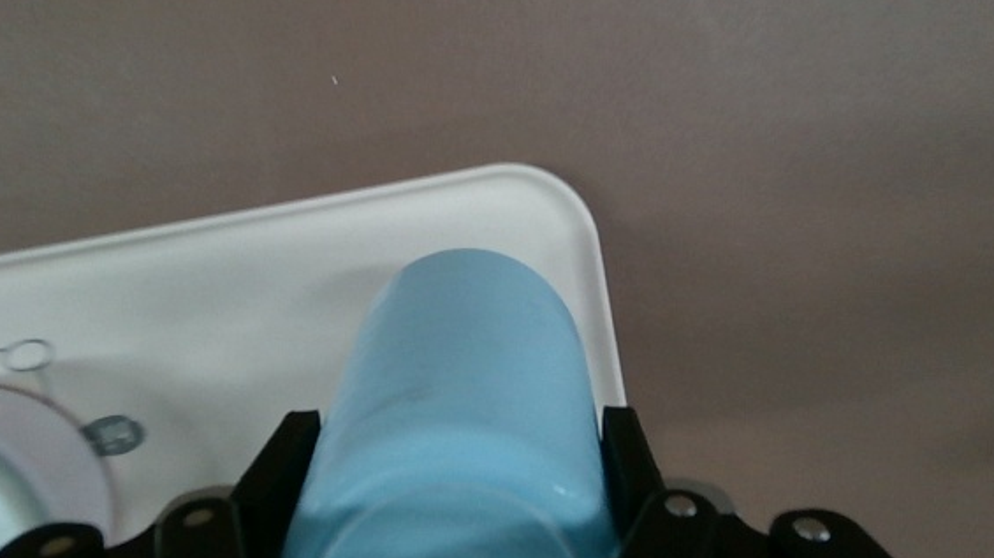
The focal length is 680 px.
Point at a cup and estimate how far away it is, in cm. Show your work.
Position in the image: (456, 367)
Opposite edges: (324, 422), (597, 422)
Span in pixels = 597 − 324 = 273 px
True span ≈ 5.3 cm
Distance from the camera = focal length × true span / span in pixels = 680 × 5.3 / 273 = 13.2 cm
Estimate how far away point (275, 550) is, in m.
0.126
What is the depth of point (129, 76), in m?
0.258
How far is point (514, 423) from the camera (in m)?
0.116
